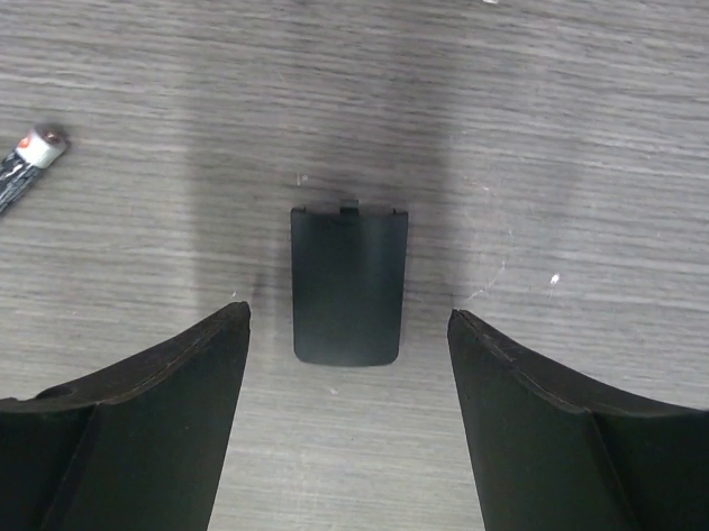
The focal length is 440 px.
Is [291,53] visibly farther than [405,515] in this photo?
No

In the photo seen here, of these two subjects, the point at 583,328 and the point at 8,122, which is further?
the point at 583,328

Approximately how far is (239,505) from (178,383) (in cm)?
12.8

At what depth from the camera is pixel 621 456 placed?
0.055 metres

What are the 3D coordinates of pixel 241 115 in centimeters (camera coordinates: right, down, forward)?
(-3.5, -4.7, 13.6)

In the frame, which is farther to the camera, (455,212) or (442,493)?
(442,493)

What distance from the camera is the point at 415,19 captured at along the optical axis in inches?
4.96

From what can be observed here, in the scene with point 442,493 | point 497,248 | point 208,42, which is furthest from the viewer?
point 442,493

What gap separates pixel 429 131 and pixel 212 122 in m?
0.068

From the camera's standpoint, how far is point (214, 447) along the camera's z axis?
0.116 m

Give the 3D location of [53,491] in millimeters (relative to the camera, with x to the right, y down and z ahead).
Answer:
(-40, 30, 59)

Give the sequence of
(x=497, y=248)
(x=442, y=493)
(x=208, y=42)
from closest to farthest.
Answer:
(x=208, y=42) < (x=497, y=248) < (x=442, y=493)

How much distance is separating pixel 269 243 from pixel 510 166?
83 mm

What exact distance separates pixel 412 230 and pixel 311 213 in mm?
34

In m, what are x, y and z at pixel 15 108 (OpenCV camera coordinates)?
(-0.106, -0.049, 0.136)

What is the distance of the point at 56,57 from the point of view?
131mm

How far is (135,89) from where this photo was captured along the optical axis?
0.134 metres

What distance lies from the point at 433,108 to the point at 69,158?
0.385ft

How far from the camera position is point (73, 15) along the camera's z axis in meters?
0.127

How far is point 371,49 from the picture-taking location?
129mm

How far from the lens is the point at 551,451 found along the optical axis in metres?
0.073

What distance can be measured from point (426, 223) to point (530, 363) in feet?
0.209

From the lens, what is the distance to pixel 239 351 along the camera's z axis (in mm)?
141
